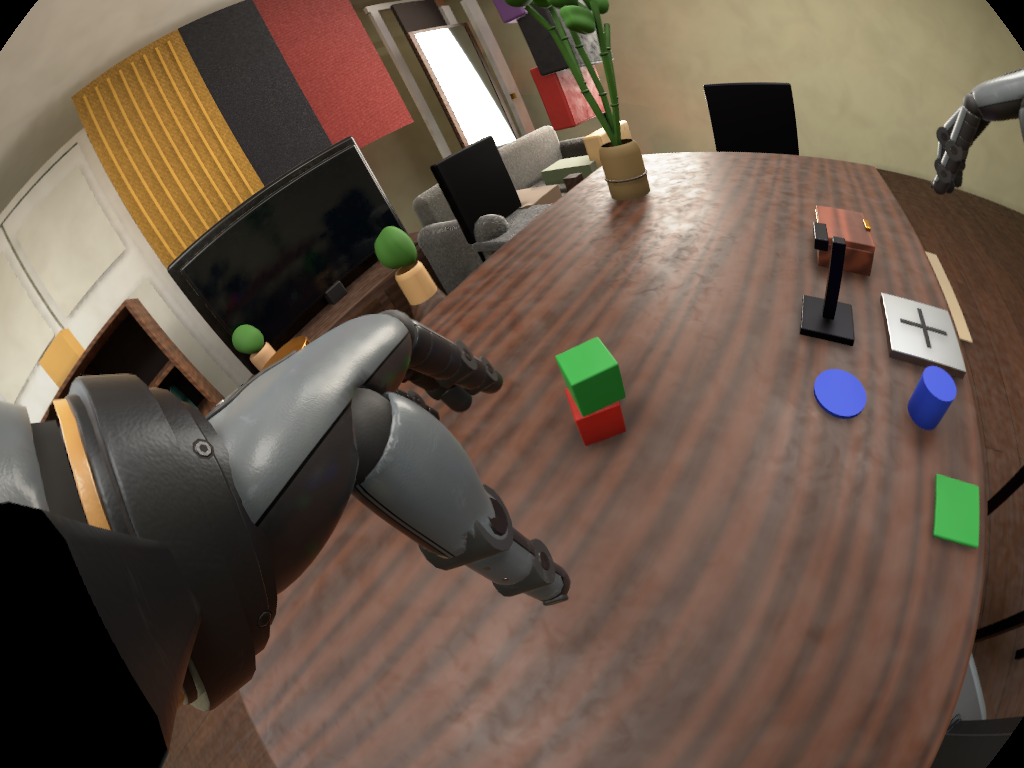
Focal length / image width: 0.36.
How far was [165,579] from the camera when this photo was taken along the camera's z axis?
20 mm

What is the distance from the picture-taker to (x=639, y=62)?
2656mm

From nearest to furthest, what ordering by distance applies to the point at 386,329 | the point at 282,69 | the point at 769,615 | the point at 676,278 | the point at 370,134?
the point at 386,329, the point at 769,615, the point at 676,278, the point at 282,69, the point at 370,134

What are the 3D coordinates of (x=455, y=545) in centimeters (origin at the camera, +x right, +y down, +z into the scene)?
(-1.6, 4.5, 9.5)

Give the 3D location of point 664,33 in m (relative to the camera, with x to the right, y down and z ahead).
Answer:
(1.516, -3.485, 2.237)

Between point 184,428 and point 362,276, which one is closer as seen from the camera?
point 184,428

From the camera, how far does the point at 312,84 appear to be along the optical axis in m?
1.668

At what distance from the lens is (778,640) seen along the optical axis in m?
0.189

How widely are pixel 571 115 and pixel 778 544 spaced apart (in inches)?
98.71

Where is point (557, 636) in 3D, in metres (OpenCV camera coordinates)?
(0.040, 0.223, 0.271)

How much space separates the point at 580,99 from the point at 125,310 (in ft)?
9.579

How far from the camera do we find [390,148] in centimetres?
324.8

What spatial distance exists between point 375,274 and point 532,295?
1.708 m

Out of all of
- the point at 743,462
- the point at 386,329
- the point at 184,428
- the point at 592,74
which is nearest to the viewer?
the point at 184,428

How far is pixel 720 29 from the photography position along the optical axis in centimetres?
188.5

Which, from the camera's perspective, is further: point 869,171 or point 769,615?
point 869,171

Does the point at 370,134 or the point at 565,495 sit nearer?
the point at 565,495

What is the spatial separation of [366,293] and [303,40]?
2055mm

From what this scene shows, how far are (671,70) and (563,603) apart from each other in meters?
4.386

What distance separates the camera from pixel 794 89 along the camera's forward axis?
1910mm

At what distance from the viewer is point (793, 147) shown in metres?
1.111

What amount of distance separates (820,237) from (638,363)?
28.6 centimetres

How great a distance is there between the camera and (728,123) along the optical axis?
4.074 feet
